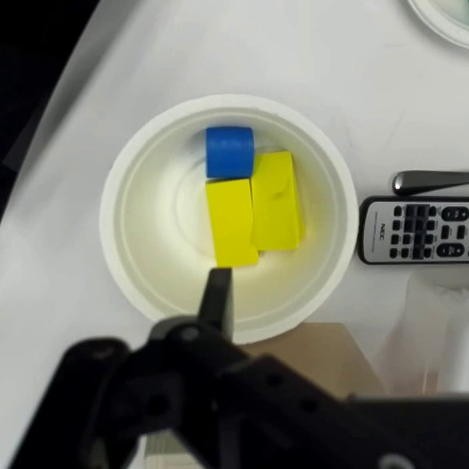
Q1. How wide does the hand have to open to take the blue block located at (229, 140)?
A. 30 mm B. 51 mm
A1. A. 30 mm

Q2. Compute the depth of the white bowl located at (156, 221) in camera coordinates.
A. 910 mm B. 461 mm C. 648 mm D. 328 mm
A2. D. 328 mm

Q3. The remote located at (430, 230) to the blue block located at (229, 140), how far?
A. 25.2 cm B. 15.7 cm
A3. B. 15.7 cm

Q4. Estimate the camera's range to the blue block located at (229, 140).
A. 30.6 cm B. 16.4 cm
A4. A. 30.6 cm

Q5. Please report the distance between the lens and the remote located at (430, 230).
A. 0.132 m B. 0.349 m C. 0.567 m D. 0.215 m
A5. B. 0.349 m

